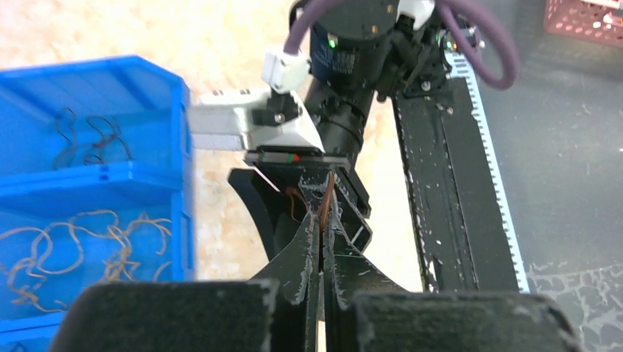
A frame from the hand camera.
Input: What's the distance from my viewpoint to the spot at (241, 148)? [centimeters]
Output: 18.7 centimeters, roughly.
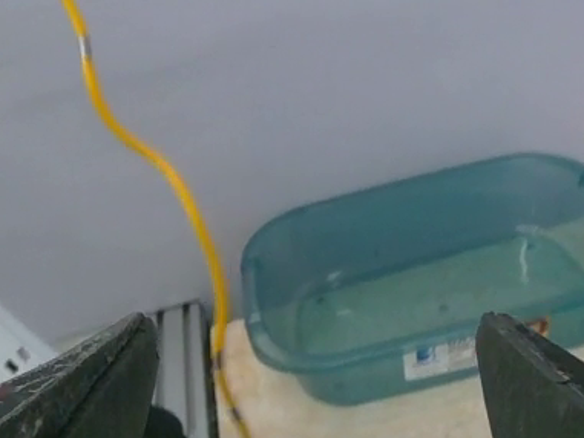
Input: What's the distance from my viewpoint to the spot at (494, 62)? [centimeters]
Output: 67.5 centimeters, roughly.
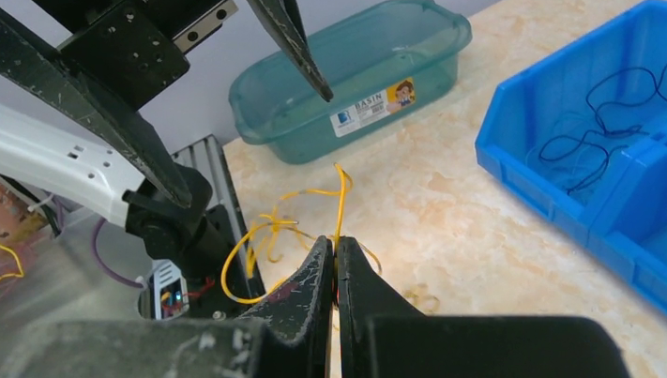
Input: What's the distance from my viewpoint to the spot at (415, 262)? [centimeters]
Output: 42.8 centimeters, roughly.
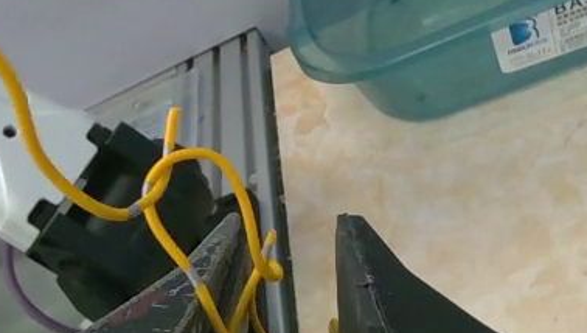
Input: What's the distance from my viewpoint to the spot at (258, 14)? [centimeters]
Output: 63.7 centimeters, roughly.
